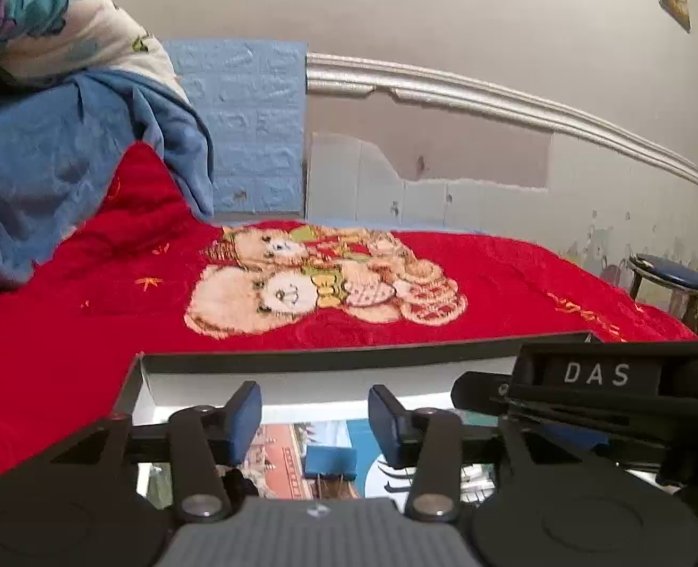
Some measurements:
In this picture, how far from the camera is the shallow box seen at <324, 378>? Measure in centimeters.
about 23.3 centimeters
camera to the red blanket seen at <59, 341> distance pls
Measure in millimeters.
about 266 millimeters
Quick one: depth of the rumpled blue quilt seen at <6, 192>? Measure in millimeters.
about 337 millimeters
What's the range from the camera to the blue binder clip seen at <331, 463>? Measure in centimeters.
about 19.2 centimeters
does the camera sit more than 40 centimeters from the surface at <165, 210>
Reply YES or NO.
YES
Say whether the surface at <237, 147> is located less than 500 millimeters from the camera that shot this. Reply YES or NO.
NO
